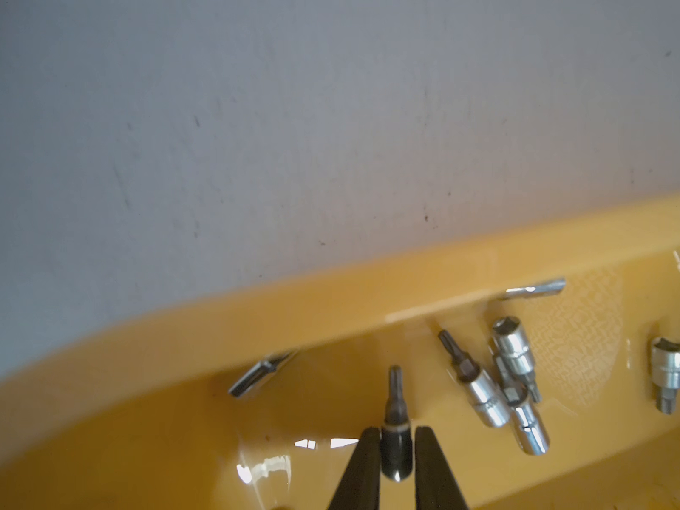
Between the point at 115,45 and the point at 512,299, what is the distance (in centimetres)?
14.0

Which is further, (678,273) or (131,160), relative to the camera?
(678,273)

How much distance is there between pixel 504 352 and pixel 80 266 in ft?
0.44

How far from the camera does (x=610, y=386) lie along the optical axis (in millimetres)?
112

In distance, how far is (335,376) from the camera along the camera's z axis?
0.10 metres

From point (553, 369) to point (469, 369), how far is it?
4.4cm

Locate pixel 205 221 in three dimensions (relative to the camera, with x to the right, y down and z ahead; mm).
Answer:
(-38, -9, 88)

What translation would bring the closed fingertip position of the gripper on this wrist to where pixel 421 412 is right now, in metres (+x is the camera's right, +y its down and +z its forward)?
(0.020, 0.003, 0.013)

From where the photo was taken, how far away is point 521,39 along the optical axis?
9.1 centimetres

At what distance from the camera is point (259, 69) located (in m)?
0.09

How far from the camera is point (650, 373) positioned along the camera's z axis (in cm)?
11.2

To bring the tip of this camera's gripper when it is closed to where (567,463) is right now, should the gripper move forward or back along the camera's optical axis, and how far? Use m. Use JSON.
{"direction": "forward", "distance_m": 0.022}

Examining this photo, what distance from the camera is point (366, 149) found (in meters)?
0.09

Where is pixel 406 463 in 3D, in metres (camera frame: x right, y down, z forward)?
(0.021, 0.060, 0.084)

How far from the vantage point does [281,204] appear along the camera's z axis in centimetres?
9.1

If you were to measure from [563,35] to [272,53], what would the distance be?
3.80 inches

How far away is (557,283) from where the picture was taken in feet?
0.32

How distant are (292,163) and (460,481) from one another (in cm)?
13.4

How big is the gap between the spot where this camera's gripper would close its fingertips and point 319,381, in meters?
0.02

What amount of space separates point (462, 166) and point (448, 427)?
0.09 meters

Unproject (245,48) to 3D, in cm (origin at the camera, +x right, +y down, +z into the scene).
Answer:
(-2.5, -5.3, 8.4)

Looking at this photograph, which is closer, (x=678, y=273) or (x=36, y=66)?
(x=36, y=66)

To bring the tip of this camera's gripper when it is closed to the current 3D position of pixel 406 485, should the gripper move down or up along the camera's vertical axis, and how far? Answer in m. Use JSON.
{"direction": "down", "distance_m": 0.032}

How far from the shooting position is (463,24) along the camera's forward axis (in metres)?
0.09
